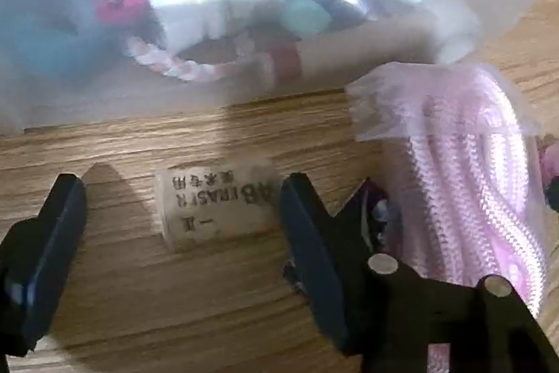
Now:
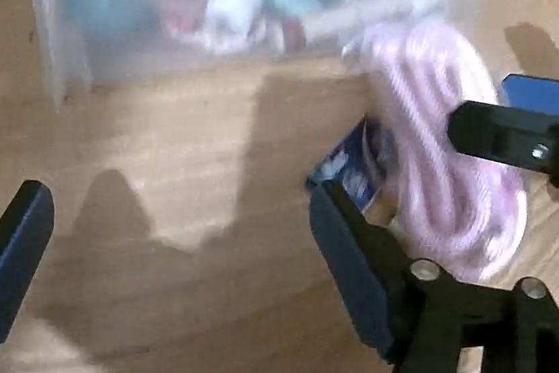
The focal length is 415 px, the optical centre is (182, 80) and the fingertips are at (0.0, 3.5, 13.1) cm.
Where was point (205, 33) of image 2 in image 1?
[175, 61]
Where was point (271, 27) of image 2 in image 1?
[258, 57]
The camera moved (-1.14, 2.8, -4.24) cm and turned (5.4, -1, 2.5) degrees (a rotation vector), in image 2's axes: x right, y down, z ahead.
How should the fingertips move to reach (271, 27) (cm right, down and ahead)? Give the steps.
Same point in image 1: (258, 57)
Lens distortion: small
Corrected for the turn = (258, 57) rotated by (-5.4, 1, -2.5) degrees = (265, 93)
Disparity in y = 93 - 27 = 66 px
Pixels from centre = 93 - 80 = 13 px
Depth = (focal length · move down - pixels from centre · move ahead) / disparity = (415 · 2.8 - 13 · (-4.24)) / 66 = (1162 - (-55.12)) / 66 = 1217.12 / 66 = 18.4 cm
Right of the camera = (x - centre x) · depth / focal length = (271 - 182) · 18.4 / 415 = 3.9 cm
Down from the camera = (y - centre y) · depth / focal length = (27 - 80) · 18.4 / 415 = -2.3 cm
From the fingertips = (right, down, depth) - fingertips = (3.9, -2.3, 18.4) - (0.0, 3.5, 13.1) = (3.9, -5.8, 5.3) cm
Between the fingers? no
